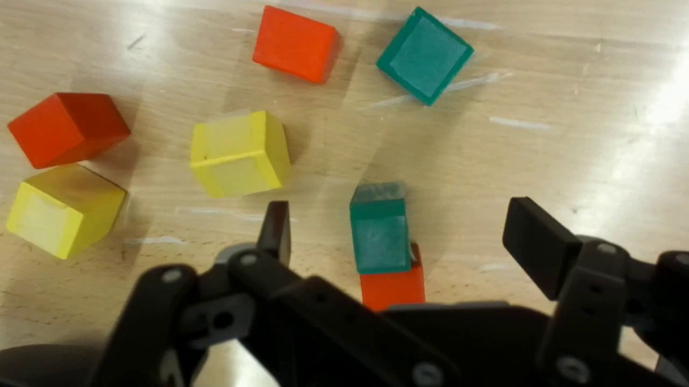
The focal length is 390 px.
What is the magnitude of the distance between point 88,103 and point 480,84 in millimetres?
219

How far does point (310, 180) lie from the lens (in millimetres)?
243

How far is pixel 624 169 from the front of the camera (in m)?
0.215

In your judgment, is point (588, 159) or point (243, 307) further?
point (588, 159)

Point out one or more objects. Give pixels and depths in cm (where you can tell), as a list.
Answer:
- teal block (381, 236)
- red block (393, 287): 20.7 cm
- orange block (295, 44): 20.3 cm

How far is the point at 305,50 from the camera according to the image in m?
0.203

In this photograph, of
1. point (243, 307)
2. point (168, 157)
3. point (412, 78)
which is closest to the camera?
point (243, 307)

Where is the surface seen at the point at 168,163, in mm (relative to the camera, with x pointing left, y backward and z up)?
(115, -256, 21)

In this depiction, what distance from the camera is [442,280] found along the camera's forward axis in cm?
24.1

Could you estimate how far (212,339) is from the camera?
10.8 cm

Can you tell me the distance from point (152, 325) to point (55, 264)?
0.857 feet

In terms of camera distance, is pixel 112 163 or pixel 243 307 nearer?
pixel 243 307

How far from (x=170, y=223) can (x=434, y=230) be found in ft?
0.565

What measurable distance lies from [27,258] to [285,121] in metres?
0.220

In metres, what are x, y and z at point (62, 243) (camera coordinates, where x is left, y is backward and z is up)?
(0.161, -0.224, -0.027)

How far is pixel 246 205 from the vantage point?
25.2 centimetres

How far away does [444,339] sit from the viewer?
7.3 centimetres

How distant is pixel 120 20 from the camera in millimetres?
244
